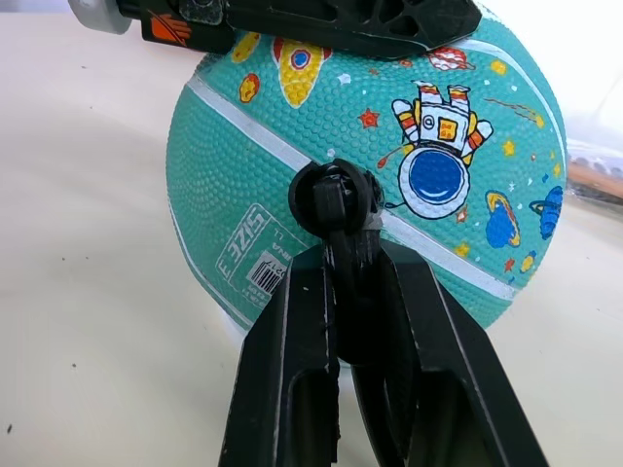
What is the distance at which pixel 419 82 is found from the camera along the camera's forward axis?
0.108 meters

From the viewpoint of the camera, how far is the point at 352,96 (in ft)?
0.347

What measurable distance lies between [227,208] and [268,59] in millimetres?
47

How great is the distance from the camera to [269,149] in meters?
0.110

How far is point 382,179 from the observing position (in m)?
0.104

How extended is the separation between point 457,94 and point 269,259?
0.073m

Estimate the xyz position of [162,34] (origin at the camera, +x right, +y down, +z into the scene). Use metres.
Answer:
(-0.048, -0.063, 0.121)

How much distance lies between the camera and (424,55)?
0.364 feet

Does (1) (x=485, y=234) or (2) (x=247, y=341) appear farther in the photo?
(1) (x=485, y=234)

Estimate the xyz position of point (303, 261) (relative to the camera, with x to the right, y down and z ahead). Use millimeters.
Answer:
(-2, 7, 88)

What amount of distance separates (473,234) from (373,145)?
0.133ft

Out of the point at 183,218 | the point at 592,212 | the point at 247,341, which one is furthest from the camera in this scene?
the point at 592,212

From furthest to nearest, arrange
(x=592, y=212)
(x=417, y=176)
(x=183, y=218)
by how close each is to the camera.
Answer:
1. (x=592, y=212)
2. (x=183, y=218)
3. (x=417, y=176)

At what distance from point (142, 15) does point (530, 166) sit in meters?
0.131

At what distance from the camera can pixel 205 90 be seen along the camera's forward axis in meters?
0.127

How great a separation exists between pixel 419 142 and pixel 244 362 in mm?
76

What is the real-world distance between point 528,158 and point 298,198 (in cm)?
7.7

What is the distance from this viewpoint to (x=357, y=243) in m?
0.088

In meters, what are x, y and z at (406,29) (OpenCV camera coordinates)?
(0.028, -0.057, 0.106)

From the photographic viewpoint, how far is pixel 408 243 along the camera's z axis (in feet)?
0.350

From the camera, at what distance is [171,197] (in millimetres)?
145

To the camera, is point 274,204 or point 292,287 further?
point 274,204
